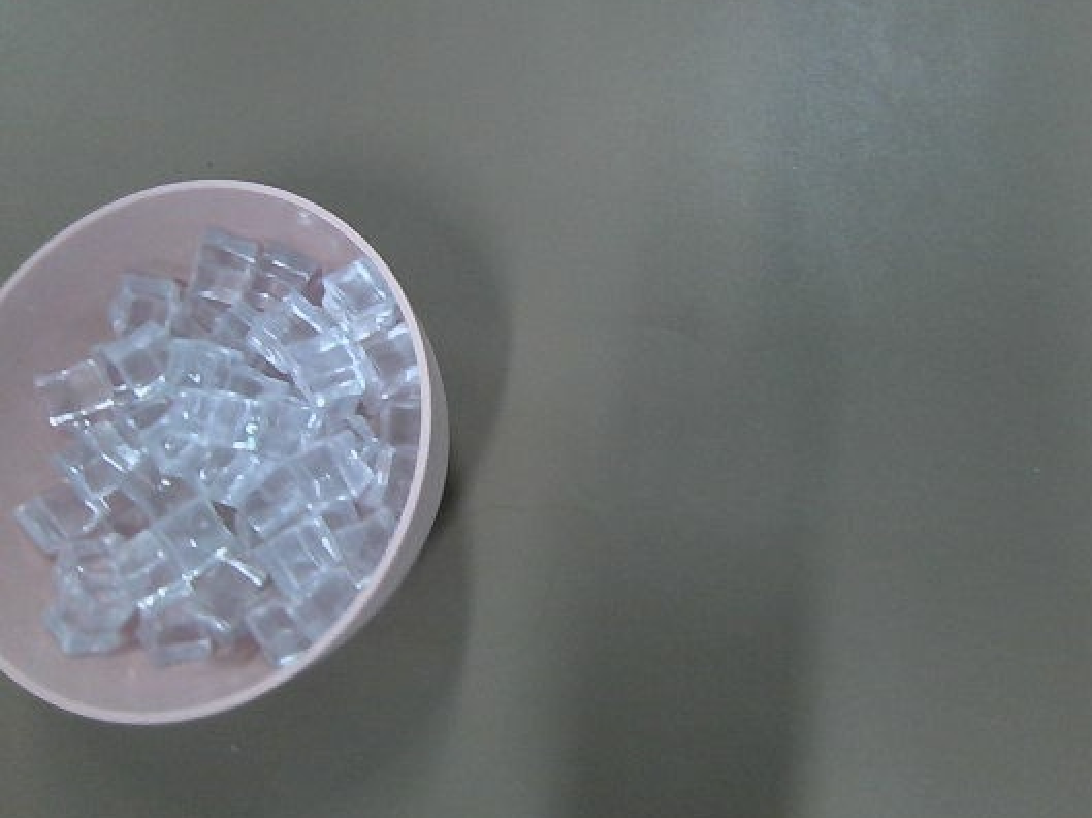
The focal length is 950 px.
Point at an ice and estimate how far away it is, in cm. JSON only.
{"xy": [75, 393], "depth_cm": 38.3}
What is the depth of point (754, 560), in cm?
40.3
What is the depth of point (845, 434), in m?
0.410
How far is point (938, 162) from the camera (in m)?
0.432
